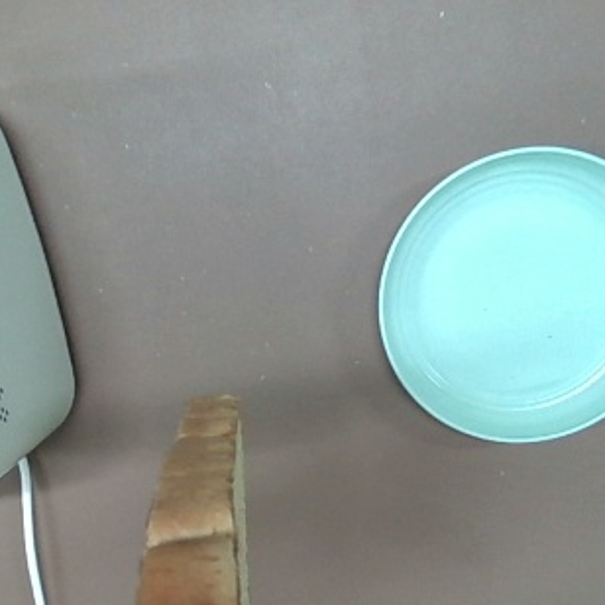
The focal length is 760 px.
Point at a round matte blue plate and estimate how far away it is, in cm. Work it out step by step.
Location: (533, 279)
Edge pixels: (530, 148), (530, 440)
Apparent size = 440 - 148 = 292 px
Physical size ≈ 20.0 cm
Depth = focal length * physical size / apparent size = 760 * 20.0 / 292 = 52.1 cm
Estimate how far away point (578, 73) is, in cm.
49.3
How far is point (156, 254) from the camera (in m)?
0.55
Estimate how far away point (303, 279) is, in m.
0.54
